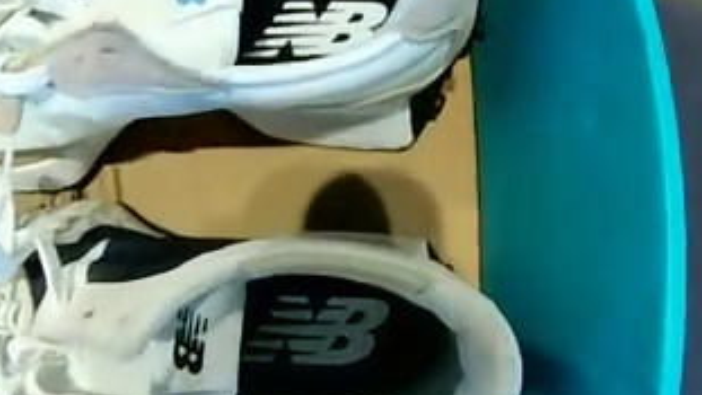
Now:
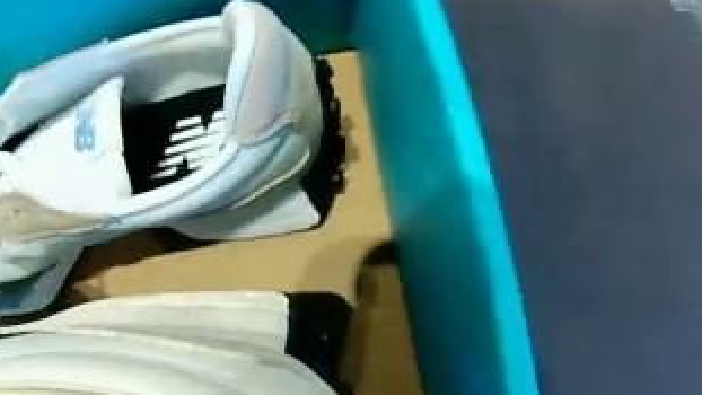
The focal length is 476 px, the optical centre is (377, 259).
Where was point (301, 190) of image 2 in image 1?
[407, 107]
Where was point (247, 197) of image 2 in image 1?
[371, 98]
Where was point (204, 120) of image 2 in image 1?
[317, 8]
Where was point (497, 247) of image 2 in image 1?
[676, 206]
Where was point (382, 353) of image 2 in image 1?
hidden
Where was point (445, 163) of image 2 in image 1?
[626, 114]
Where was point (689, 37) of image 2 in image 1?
out of view
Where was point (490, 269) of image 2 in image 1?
[668, 226]
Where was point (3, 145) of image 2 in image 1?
out of view
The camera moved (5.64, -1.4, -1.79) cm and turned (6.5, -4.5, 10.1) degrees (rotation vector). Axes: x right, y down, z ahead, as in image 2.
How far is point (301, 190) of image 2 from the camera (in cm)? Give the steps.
Match in image 1: (407, 107)
Lens distortion: small
Corrected for the turn = (407, 107) rotated by (-6.5, 4.5, -10.1) degrees = (421, 158)
Parallax in x = 421 - 301 = 120 px
Pixels from centre = 421 - 377 = 44 px
Depth = (focal length · move right - pixels from centre · move ahead) / parallax = (476 · 5.64 - 44 · (-1.79)) / 120 = (2684.64 - (-78.76)) / 120 = 2763.4 / 120 = 23.0 cm
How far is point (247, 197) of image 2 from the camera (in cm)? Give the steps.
Match in image 1: (371, 98)
Lens distortion: too large to triangulate
Estimated depth ≈ 19.3 cm
